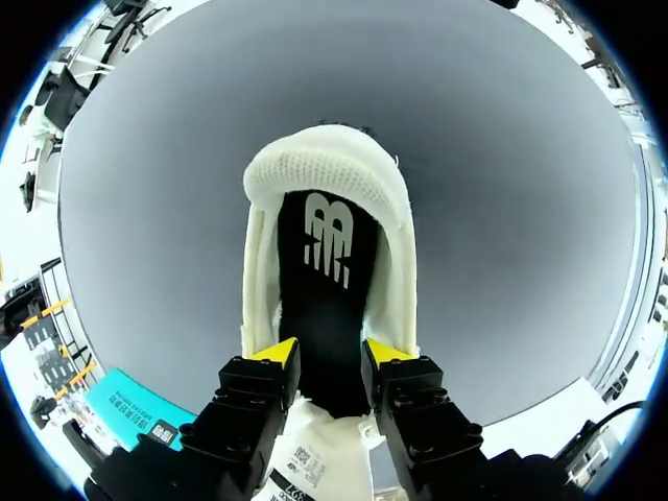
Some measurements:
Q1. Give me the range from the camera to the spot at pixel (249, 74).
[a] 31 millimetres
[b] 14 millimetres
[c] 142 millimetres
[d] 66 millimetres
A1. [c] 142 millimetres

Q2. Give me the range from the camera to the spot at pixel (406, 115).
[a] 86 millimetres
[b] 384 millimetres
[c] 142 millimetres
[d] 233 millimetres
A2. [c] 142 millimetres

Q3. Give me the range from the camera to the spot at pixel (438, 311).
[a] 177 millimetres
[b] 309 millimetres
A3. [a] 177 millimetres

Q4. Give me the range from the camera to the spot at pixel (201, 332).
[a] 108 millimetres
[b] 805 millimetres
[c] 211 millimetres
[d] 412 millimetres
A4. [c] 211 millimetres

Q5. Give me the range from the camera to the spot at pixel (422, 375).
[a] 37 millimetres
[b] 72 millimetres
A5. [b] 72 millimetres

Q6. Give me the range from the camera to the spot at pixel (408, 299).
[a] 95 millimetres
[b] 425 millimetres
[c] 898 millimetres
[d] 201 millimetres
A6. [a] 95 millimetres

